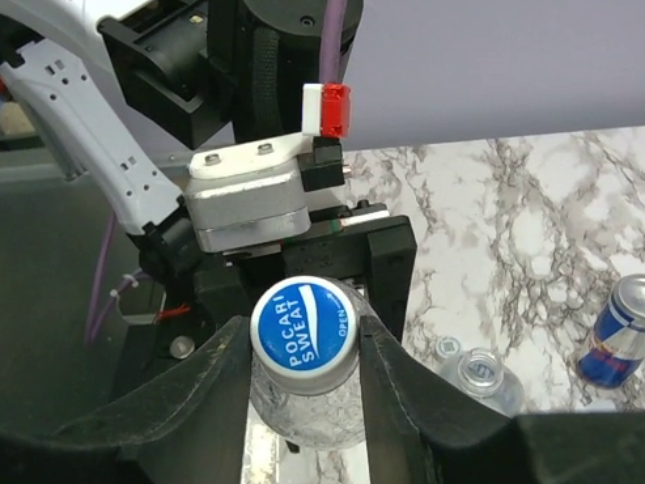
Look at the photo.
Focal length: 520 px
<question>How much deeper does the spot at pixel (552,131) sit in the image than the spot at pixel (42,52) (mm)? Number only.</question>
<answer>378</answer>
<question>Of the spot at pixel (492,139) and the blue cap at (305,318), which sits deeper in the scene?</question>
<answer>spot at pixel (492,139)</answer>
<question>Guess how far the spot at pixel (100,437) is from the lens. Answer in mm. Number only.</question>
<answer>66</answer>
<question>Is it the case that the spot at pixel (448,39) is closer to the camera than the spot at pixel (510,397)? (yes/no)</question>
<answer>No</answer>
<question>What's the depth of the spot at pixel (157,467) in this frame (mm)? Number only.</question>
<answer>67</answer>
